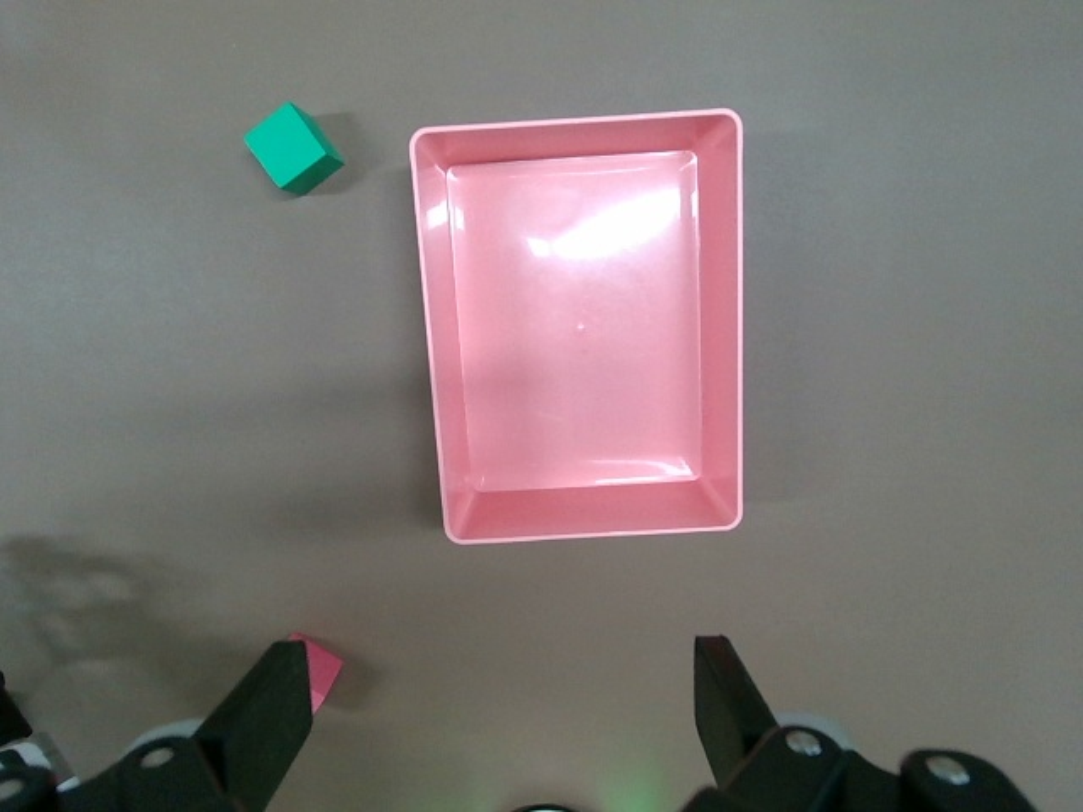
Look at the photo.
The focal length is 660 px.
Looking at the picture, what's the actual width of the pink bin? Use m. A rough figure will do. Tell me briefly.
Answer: Somewhere near 0.25 m.
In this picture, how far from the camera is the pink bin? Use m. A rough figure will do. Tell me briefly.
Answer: Roughly 0.54 m.
